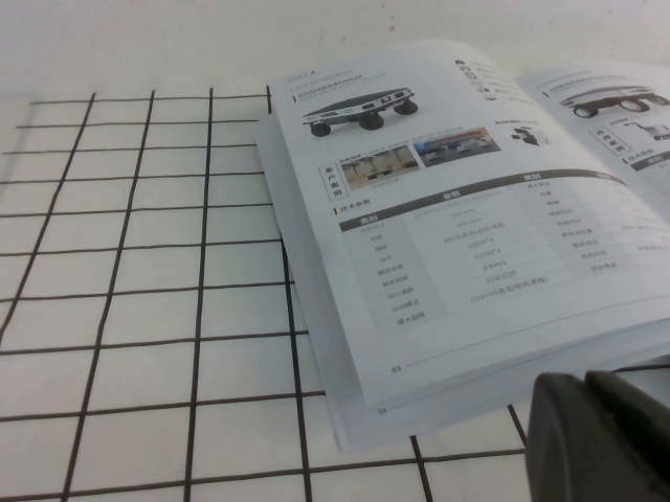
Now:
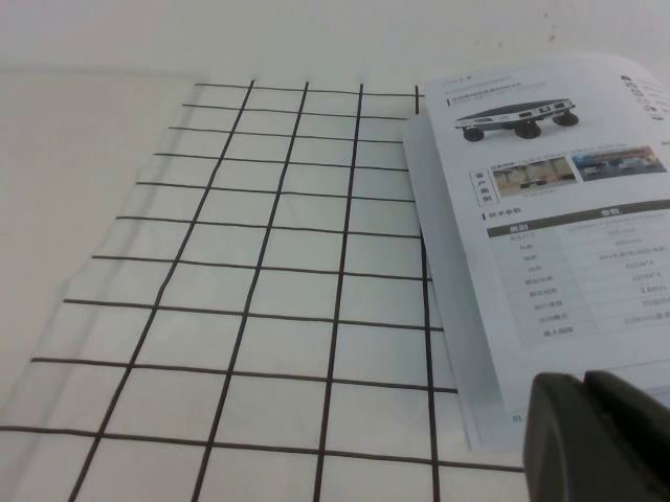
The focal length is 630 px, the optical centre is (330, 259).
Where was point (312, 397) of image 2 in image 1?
[175, 425]
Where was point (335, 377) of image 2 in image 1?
[199, 399]
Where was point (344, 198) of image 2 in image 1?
[200, 208]
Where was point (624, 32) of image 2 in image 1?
[459, 17]
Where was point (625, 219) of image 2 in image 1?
[465, 200]
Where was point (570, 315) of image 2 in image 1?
[420, 300]
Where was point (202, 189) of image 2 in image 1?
[42, 216]
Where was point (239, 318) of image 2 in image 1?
[90, 352]
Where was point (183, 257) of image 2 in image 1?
[24, 294]
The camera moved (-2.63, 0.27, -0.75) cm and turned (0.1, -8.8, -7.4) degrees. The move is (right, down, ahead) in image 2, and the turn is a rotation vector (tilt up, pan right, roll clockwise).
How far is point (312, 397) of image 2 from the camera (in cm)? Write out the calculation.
Same point in image 1: (175, 425)
Lens distortion: small
Without the rotation = (175, 425) rotated by (-0.1, 8.8, 7.4) degrees = (255, 407)
Shift in x = 255 - 312 = -57 px
Pixels from centre = 255 - 330 = -75 px
Depth = (focal length * move right - pixels from centre * move ahead) / shift = (630 * (-2.63) - (-75) * (-0.75)) / (-57) = (-1656.9 - 56.25) / (-57) = -1713.15 / (-57) = 30.1 cm
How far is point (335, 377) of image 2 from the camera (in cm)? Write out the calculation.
Same point in image 1: (199, 399)
Lens distortion: small
Without the rotation = (199, 399) rotated by (-0.1, 8.8, 7.4) degrees = (281, 386)
Shift in x = 281 - 335 = -54 px
Pixels from centre = 281 - 330 = -49 px
Depth = (focal length * move right - pixels from centre * move ahead) / shift = (630 * (-2.63) - (-49) * (-0.75)) / (-54) = (-1656.9 - 36.75) / (-54) = -1693.65 / (-54) = 31.4 cm
